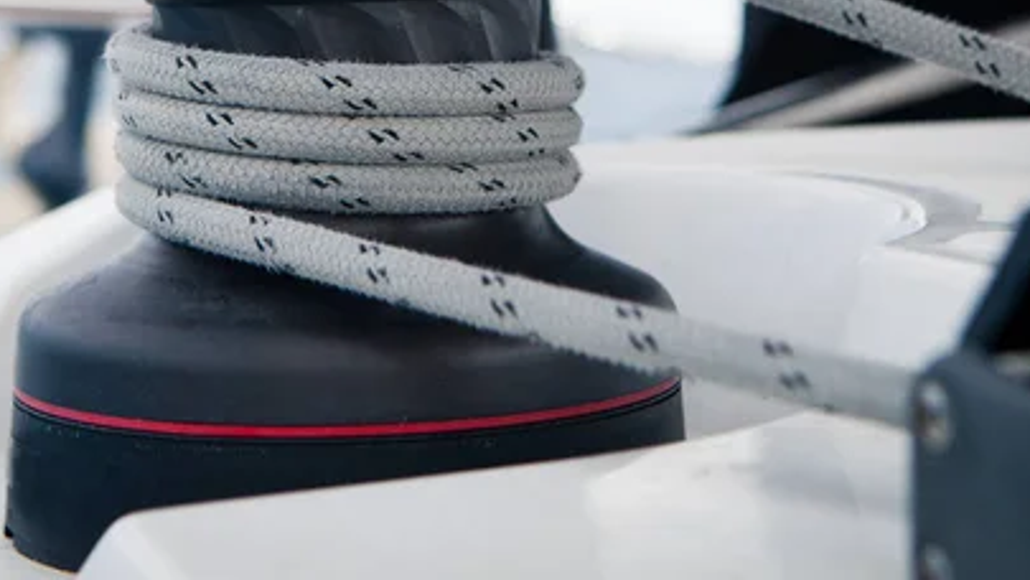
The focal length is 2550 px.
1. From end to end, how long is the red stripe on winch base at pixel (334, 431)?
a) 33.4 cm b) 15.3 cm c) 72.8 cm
b) 15.3 cm
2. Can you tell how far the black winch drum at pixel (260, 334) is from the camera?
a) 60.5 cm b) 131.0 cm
a) 60.5 cm
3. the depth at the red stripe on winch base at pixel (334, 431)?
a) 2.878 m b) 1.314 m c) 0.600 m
c) 0.600 m
